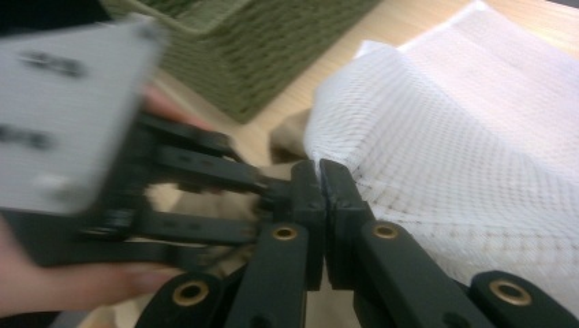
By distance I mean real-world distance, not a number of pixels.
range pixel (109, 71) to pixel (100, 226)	5.2 centimeters
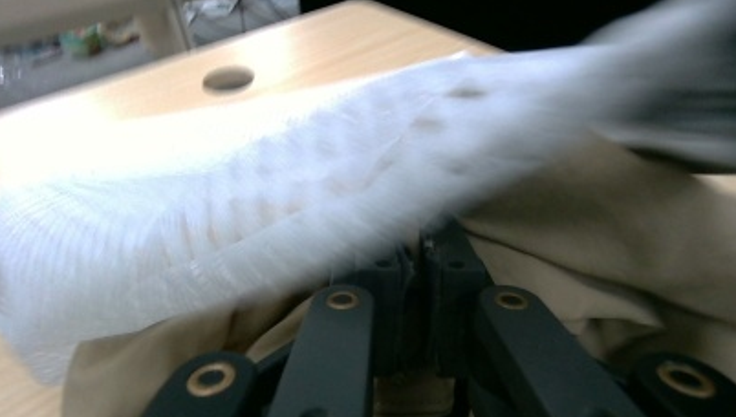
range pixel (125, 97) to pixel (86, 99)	3.4 centimeters
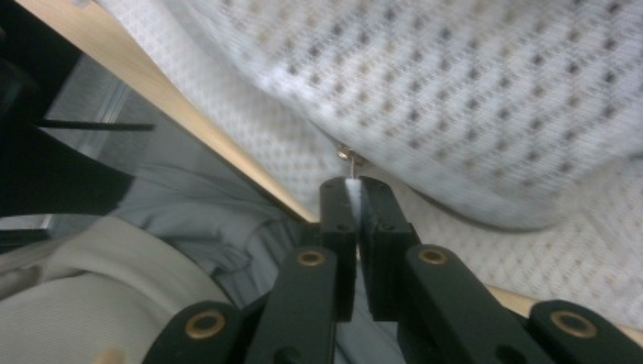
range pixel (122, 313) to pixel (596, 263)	26.5 centimeters
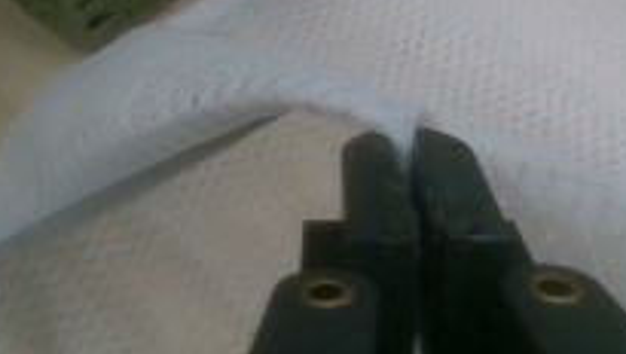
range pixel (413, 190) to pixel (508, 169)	18.7 centimeters
